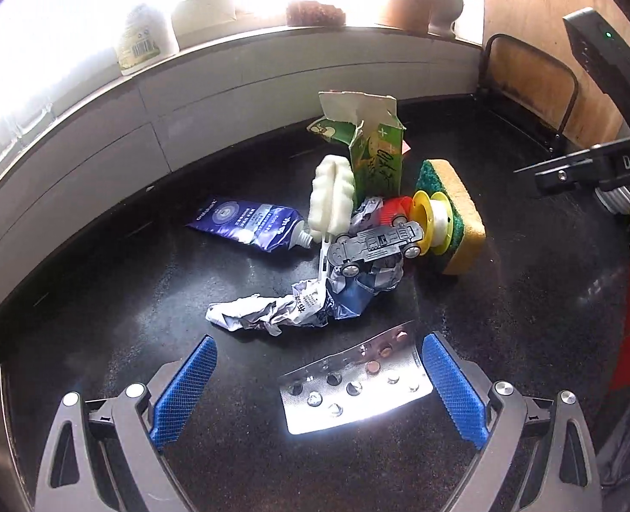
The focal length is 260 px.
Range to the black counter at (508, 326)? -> 0.188 m
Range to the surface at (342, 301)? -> 0.196 m
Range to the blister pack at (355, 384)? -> 0.173 m
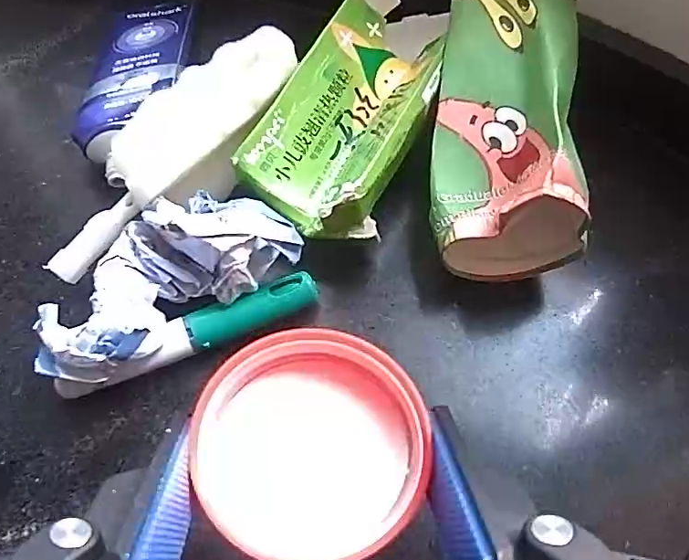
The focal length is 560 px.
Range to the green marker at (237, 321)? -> 0.186 m
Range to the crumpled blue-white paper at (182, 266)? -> 0.186 m
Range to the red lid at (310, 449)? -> 0.113 m
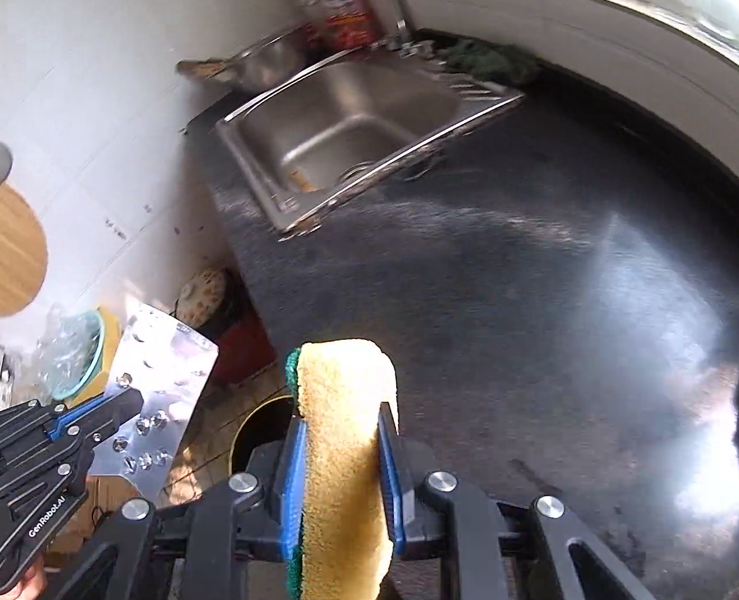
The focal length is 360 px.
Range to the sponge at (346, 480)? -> 0.090 m
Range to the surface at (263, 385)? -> 1.187 m
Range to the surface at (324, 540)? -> 0.084 m
